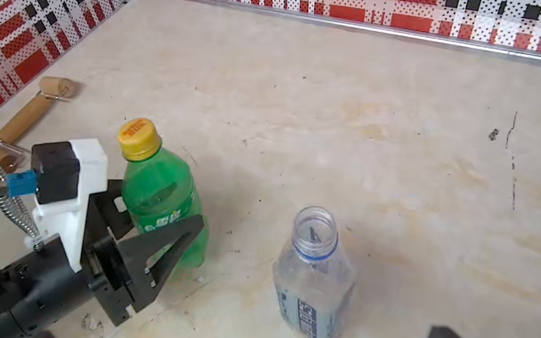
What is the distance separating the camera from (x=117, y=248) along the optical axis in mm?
305

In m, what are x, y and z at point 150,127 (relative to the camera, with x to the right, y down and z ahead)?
(-0.108, -0.035, 0.340)

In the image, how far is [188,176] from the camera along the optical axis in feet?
1.247

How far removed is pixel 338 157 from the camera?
508 mm

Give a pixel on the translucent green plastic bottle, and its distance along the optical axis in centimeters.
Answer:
(158, 191), 35.8 centimeters

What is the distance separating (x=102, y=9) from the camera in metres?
0.866

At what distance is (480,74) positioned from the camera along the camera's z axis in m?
0.569

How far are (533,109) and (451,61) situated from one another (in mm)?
124

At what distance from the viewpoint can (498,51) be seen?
595 mm

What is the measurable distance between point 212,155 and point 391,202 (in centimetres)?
23.4

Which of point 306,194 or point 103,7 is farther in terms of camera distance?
point 103,7

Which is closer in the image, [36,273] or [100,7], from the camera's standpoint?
[36,273]

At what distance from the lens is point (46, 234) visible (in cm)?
28.0

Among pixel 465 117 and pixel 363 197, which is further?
pixel 465 117

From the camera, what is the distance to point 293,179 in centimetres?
49.5

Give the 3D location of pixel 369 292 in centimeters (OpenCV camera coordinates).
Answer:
(9.6, 11.2, 40.4)

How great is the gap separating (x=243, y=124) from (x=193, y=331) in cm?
26.9

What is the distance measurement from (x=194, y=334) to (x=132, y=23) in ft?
1.980
